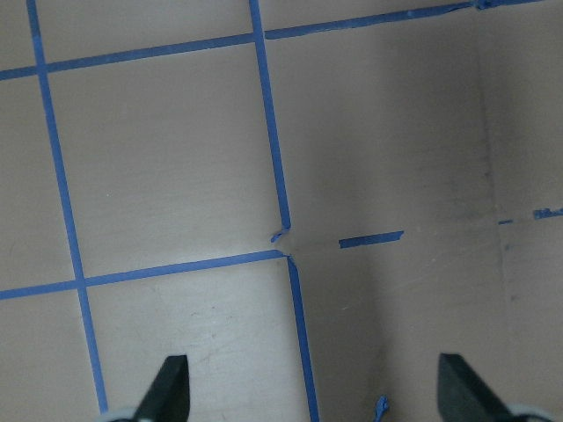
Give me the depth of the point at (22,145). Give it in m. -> 0.459 m.
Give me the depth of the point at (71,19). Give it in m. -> 0.451 m.
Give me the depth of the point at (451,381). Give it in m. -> 0.132 m.
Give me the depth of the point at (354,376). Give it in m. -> 0.480 m.
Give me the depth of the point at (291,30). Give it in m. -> 0.454 m.
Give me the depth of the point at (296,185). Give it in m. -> 0.465 m.
